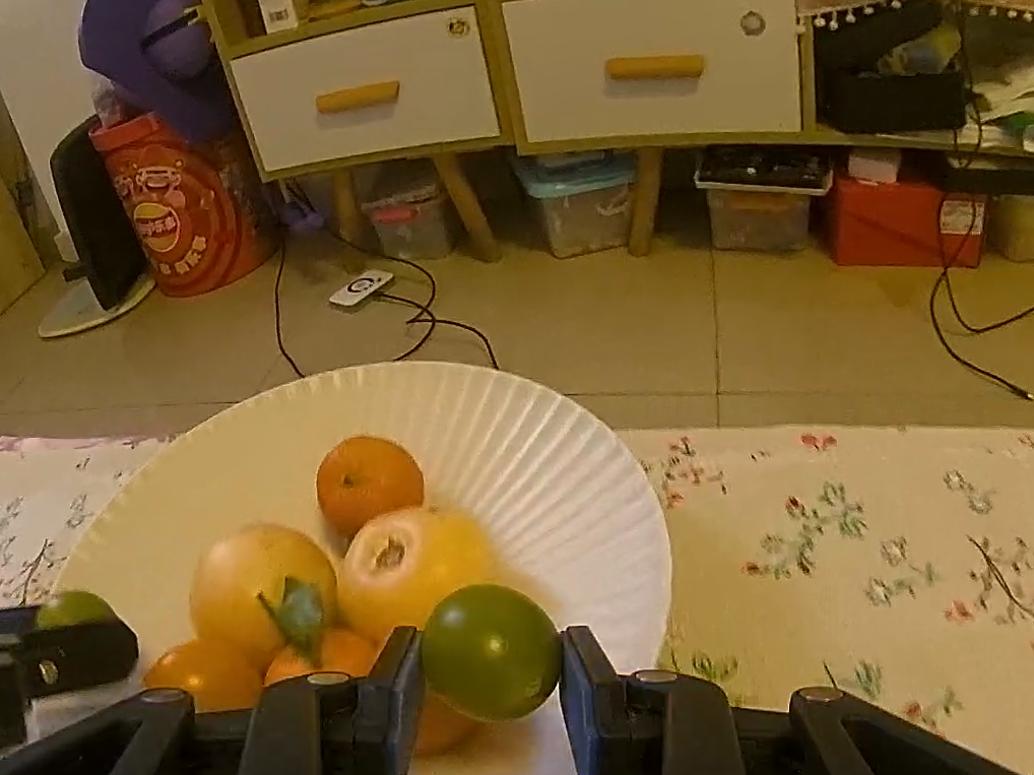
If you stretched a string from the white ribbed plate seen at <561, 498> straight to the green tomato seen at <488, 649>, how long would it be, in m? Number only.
0.12
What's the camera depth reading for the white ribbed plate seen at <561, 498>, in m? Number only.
0.25
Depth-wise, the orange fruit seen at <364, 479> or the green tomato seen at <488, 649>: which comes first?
green tomato
